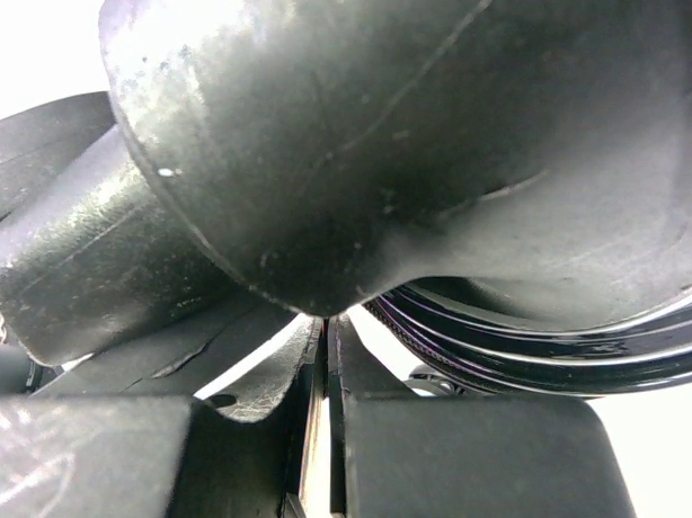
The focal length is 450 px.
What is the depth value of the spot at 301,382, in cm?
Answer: 9.1
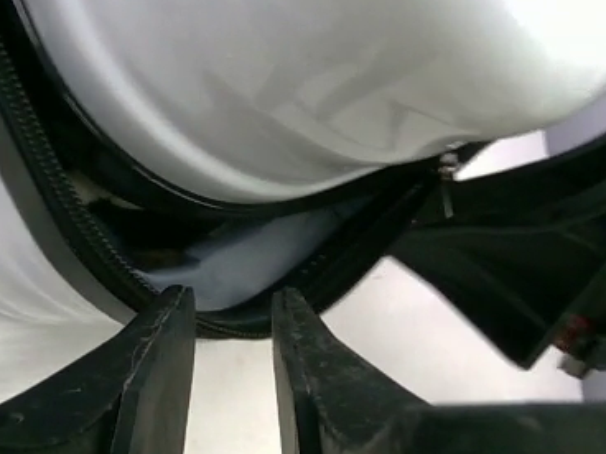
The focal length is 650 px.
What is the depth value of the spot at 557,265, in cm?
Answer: 23.9
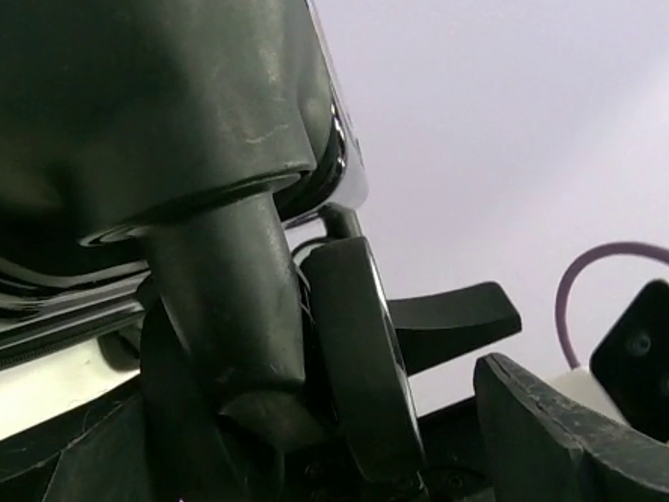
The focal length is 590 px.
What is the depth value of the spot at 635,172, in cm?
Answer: 71.3
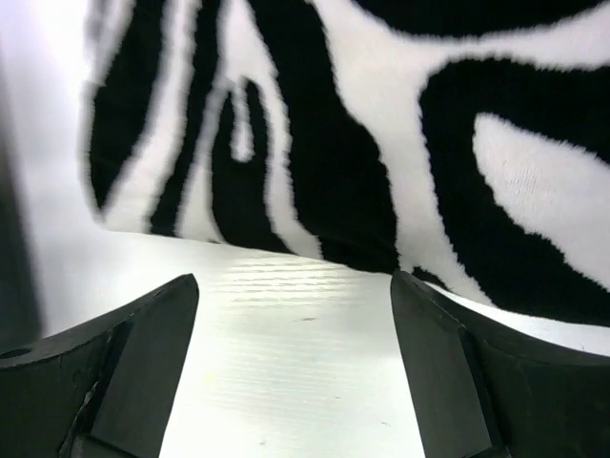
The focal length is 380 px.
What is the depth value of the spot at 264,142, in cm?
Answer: 20.5
